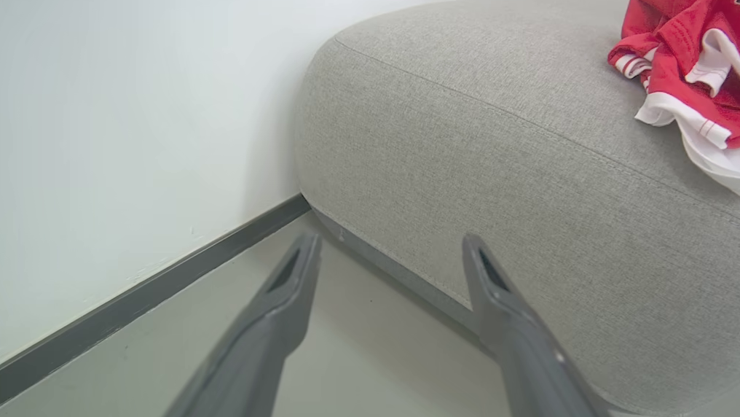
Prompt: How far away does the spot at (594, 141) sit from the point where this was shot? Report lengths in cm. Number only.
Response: 28.1

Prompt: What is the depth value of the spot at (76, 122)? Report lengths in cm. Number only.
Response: 32.5

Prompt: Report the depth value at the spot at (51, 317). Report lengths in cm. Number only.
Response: 38.7

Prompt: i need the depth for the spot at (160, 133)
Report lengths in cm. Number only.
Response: 39.1

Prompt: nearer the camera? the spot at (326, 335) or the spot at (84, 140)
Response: spot at (84, 140)

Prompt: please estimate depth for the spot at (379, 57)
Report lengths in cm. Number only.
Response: 37.1

